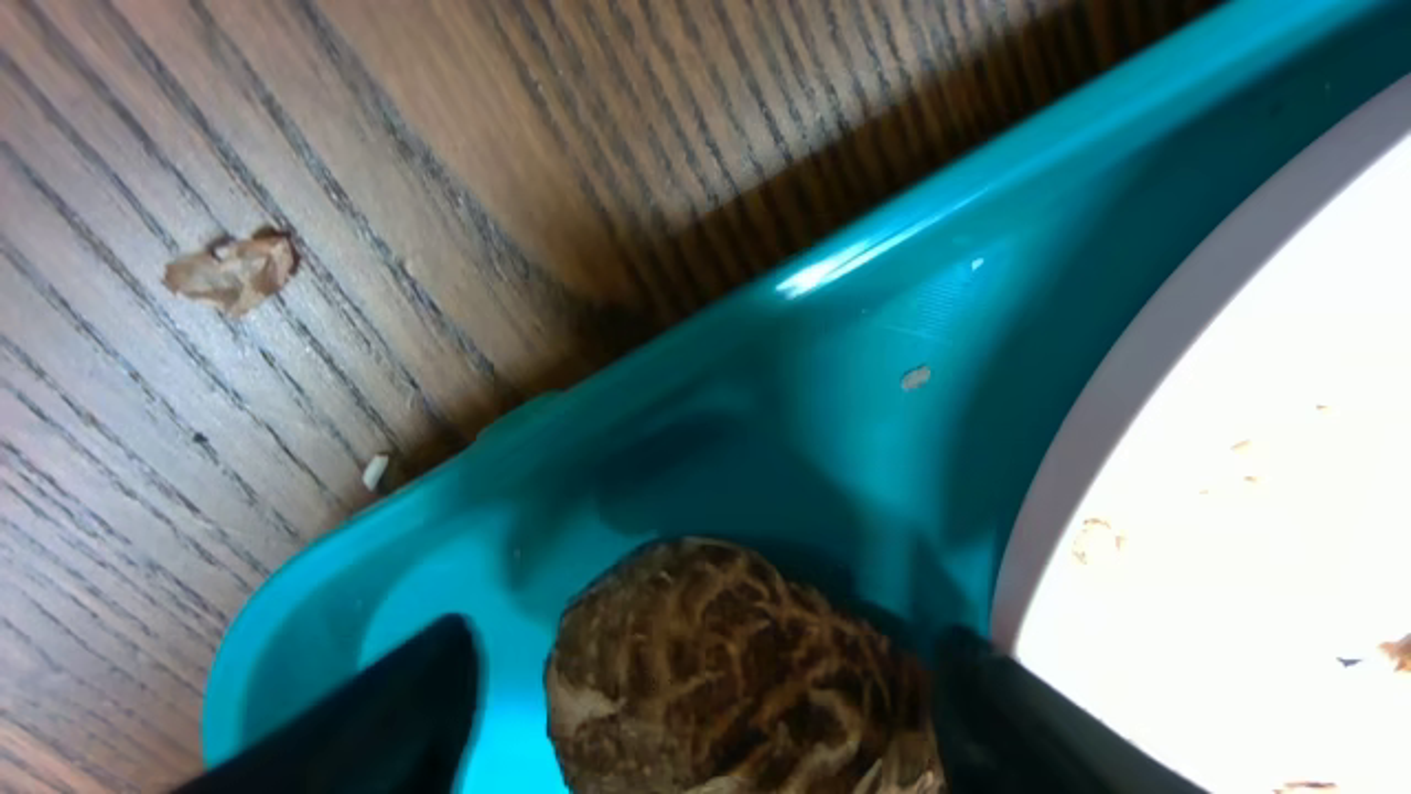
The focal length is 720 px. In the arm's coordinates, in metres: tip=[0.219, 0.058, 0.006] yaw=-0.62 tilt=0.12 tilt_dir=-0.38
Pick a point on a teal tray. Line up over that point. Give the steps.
Teal tray: at (752, 433)
Where the gripper would land: (701, 653)
Gap right in the picture: about 0.008 m
Gap up in the picture: about 0.027 m
Picture right, in the arm's axes = (cos(yaw), sin(yaw)) = (cos(-0.62), sin(-0.62)) = (0.814, -0.581)
Picture up, in the arm's axes = (-sin(yaw), cos(yaw)) = (0.581, 0.814)
Move = gap right * picture right + gap up * picture up = 0.008 * (0.814, -0.581) + 0.027 * (0.581, 0.814) = (0.022, 0.017) m
Goal = tip + move = (0.219, 0.058) + (0.022, 0.017) = (0.241, 0.075) m
Length of the move = sqrt(0.022^2 + 0.017^2) = 0.028 m
Already lined up (within 0.02 m)? 0.028 >= 0.02, so no
